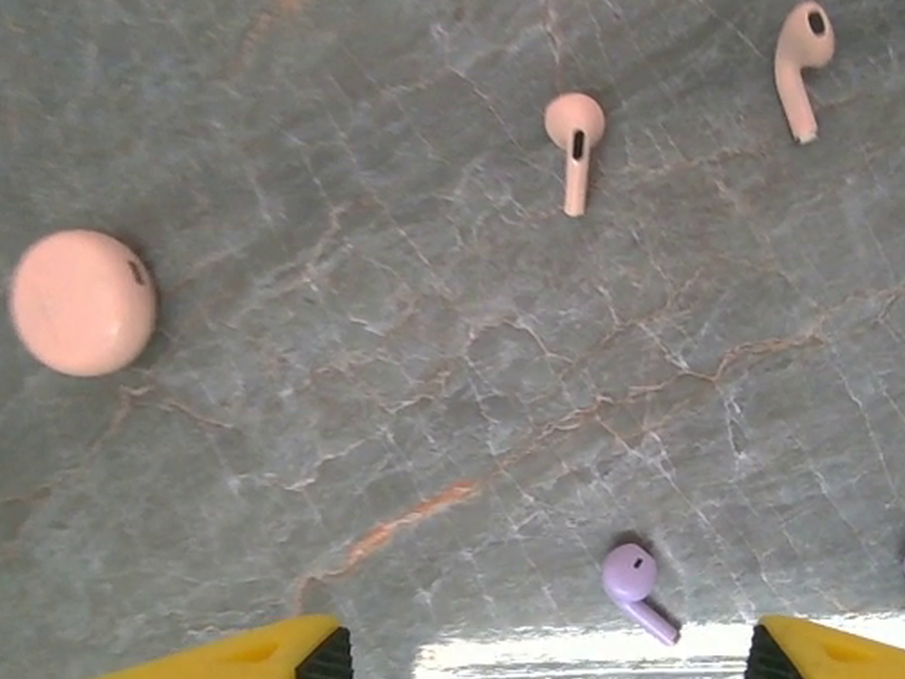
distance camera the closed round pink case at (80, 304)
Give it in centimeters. 23.0 centimeters.
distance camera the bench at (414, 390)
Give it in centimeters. 22.4 centimeters.
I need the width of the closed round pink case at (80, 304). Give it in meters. 0.049 meters.
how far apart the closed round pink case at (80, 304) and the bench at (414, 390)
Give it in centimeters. 11.5 centimeters.
